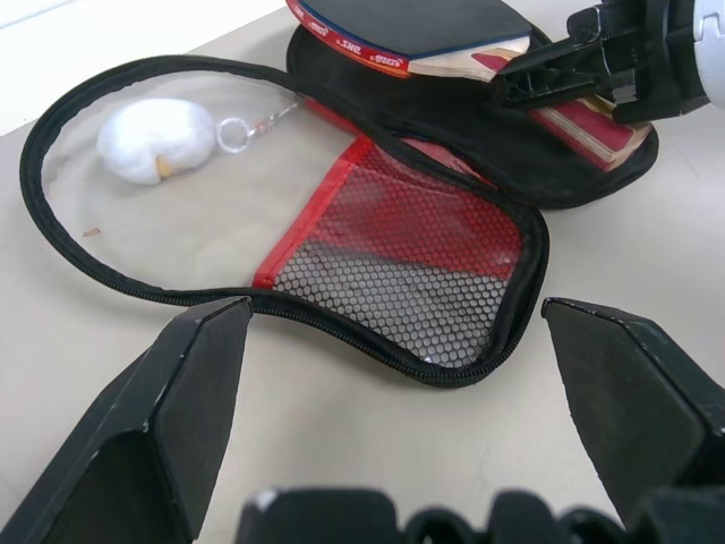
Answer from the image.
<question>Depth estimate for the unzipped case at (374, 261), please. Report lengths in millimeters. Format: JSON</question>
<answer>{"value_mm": 217}</answer>
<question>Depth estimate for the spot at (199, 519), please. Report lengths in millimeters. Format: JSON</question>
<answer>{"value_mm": 70}</answer>
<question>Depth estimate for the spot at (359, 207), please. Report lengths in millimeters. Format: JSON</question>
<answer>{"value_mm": 238}</answer>
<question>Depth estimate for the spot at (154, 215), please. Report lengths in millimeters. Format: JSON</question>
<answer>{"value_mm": 241}</answer>
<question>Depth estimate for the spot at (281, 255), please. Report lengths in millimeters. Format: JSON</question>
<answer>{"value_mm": 220}</answer>
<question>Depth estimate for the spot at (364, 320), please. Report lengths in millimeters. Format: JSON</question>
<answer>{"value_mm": 199}</answer>
